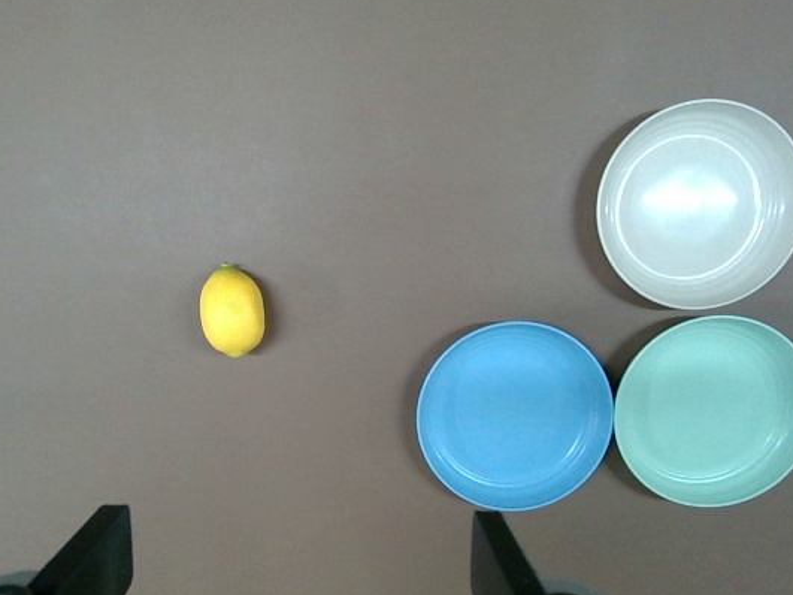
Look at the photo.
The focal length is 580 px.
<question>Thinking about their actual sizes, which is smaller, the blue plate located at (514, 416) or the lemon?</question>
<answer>the lemon</answer>
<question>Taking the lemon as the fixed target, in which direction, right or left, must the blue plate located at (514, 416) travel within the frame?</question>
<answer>left</answer>
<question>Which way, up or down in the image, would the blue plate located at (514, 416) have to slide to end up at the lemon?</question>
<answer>up</answer>
